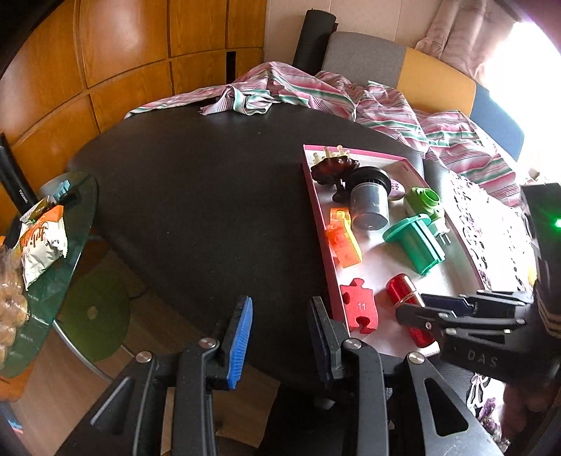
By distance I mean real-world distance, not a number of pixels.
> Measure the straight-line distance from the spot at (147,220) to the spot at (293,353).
0.228 meters
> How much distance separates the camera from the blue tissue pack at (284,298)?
There isn't a blue tissue pack in this view.
